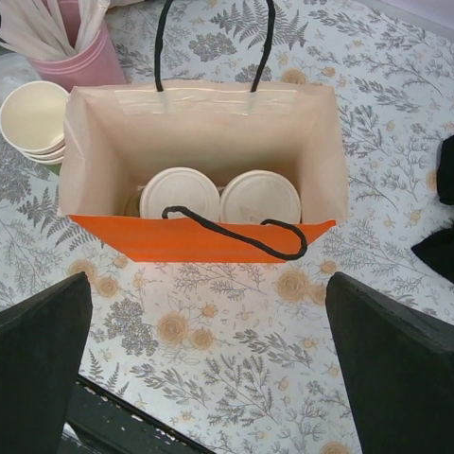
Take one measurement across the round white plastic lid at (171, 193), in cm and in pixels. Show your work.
Physical size ≈ 8.3 cm
Edge pixels: (141, 192), (219, 195)
Size in the image = √((219 - 141)² + (195 - 192)²) = 78 px
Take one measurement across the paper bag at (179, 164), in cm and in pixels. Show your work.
Physical size ≈ 23.0 cm
Edge pixels: (60, 206), (336, 109)
Size in the image = √((336 - 60)² + (206 - 109)²) = 293 px
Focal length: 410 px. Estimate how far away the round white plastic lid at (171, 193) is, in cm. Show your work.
Distance = focal length · physical size / size in the image = 410 · 8.3 / 78 = 43.6 cm
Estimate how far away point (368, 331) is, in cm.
11.0
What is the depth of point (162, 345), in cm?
54.3
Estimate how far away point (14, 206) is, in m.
0.591
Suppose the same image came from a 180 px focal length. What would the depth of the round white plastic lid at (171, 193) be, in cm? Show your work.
Distance = focal length · physical size / size in the image = 180 · 8.3 / 78 = 19.2 cm
